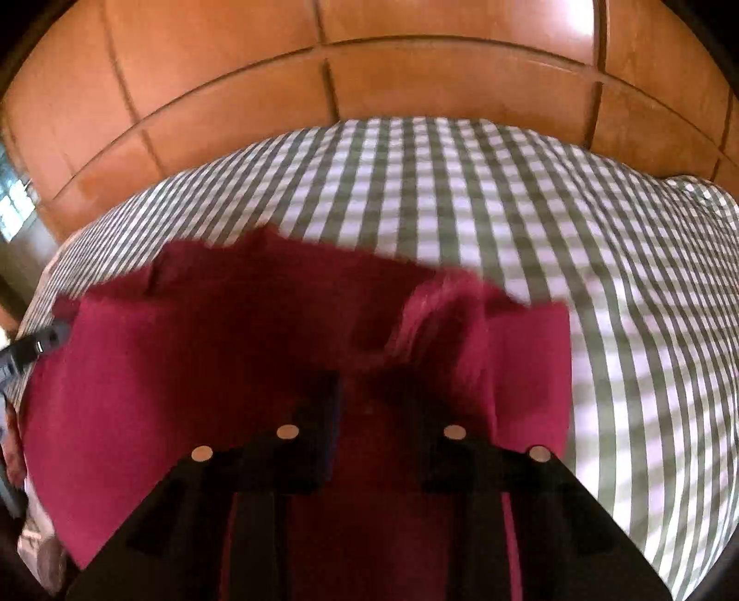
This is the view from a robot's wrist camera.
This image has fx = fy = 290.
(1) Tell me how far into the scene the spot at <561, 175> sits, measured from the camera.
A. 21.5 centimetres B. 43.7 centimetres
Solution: A
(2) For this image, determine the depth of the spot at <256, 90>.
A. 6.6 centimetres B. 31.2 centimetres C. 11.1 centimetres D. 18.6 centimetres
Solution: B
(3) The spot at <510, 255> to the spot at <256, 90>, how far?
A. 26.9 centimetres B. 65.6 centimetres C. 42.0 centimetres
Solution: C
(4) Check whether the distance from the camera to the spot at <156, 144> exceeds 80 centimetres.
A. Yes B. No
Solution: B
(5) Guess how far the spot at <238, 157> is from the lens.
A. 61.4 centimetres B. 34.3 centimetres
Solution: B
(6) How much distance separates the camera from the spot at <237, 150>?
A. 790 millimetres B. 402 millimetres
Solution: B
